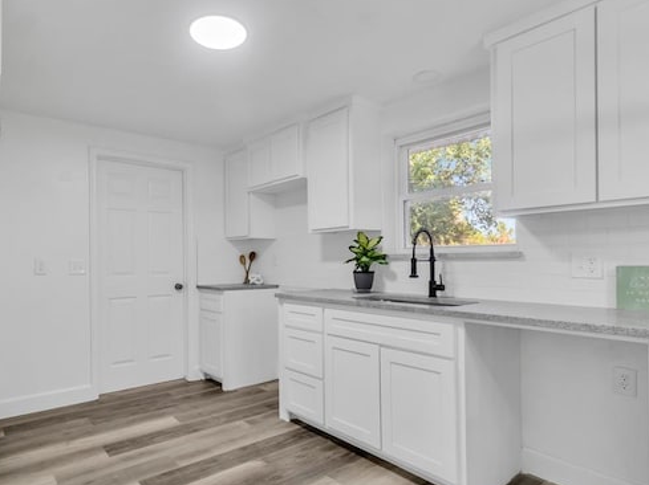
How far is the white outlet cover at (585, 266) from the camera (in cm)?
205.3
